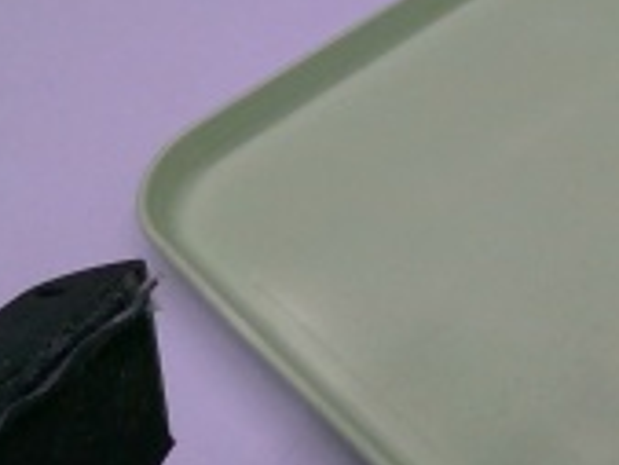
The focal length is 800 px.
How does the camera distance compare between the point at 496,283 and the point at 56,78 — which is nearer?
the point at 496,283

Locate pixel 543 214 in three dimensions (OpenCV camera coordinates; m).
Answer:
(0.065, -0.005, 0.214)

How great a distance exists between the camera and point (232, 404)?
202 millimetres

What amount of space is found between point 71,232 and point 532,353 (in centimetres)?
14.8

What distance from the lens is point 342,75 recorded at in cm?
27.6

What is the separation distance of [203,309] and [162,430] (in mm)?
131

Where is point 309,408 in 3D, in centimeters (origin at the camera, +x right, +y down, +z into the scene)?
(0.1, 4.3, 19.5)

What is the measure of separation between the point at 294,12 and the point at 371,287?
5.78 inches

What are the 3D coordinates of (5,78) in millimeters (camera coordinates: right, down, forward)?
(-109, -56, 331)

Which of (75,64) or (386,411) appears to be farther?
(75,64)

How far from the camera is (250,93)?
0.874 ft

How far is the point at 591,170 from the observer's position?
0.220 meters

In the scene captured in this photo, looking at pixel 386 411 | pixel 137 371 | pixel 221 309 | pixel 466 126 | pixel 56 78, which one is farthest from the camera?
pixel 56 78

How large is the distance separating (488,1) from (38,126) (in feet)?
0.539

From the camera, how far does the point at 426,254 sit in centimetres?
21.5

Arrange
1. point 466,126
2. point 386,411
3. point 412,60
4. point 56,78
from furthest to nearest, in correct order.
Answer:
1. point 56,78
2. point 412,60
3. point 466,126
4. point 386,411

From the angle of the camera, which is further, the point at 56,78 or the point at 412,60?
the point at 56,78

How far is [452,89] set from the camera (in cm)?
26.0

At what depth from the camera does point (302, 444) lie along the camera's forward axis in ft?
0.620

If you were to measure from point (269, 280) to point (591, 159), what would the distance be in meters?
0.098

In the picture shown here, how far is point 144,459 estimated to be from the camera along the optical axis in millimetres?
92

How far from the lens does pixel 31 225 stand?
0.269 metres

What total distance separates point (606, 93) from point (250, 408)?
14.4 centimetres
